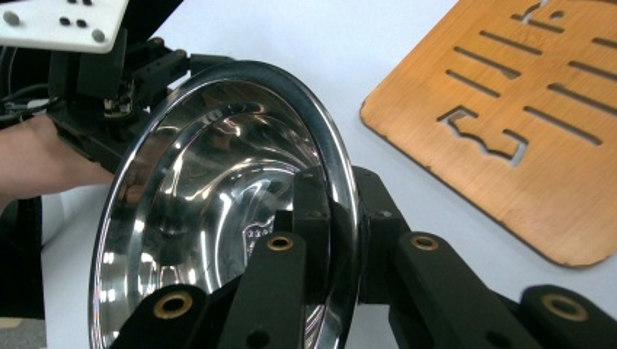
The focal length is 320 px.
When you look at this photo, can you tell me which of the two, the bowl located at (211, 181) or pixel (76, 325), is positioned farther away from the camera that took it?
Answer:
Pixel (76, 325)
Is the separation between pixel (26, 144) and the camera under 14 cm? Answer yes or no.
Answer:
No
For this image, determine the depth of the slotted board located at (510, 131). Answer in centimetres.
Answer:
Around 15.6 cm
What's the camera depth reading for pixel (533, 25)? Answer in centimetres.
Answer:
Around 17.1 cm
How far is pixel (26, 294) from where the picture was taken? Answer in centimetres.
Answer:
Around 33.1 cm
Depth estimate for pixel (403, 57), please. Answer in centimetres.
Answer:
Around 20.5 cm
